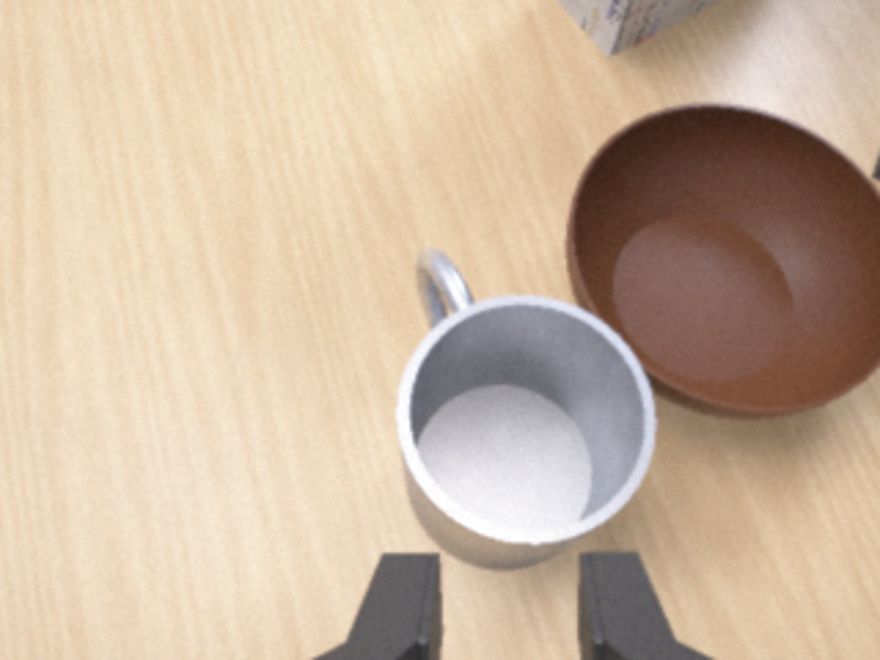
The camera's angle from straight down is 24 degrees.
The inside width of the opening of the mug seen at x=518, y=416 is 78 mm.
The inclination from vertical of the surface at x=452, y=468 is 90 degrees.
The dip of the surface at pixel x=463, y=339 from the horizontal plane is 89 degrees.
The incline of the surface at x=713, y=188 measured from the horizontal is 41 degrees.
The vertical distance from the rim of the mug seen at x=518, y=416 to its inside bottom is 76 mm.
